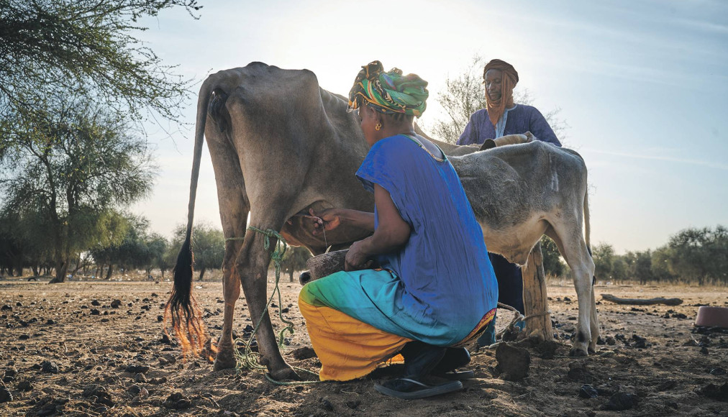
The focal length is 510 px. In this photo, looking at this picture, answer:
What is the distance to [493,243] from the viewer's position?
5.05 m

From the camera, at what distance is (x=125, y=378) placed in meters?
3.91

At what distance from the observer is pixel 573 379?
3.77m

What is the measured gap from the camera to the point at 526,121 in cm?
650

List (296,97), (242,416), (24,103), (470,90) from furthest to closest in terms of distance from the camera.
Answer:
(470,90) > (24,103) > (296,97) > (242,416)

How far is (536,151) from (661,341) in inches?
120

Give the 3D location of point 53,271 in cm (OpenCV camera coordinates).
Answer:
(-3174, 644, 5234)

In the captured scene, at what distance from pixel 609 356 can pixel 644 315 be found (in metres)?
5.91

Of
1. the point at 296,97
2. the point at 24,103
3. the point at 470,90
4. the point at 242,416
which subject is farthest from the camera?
the point at 470,90

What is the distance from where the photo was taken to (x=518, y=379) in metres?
3.61

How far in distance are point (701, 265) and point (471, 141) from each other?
2043 inches

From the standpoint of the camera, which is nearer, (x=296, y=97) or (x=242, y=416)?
(x=242, y=416)

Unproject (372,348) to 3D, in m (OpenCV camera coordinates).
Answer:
(0.05, 0.83, 3.04)

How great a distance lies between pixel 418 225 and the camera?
279 centimetres

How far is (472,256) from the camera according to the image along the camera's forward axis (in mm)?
2852

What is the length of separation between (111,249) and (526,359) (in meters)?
47.9

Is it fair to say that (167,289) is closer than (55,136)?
No

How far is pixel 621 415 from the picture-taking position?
284cm

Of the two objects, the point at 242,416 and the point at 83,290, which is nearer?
the point at 242,416

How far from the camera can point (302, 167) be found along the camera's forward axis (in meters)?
4.35

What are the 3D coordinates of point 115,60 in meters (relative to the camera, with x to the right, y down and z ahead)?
(-4.98, -2.97, 10.25)

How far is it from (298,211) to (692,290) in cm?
2888

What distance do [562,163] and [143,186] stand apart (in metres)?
31.2
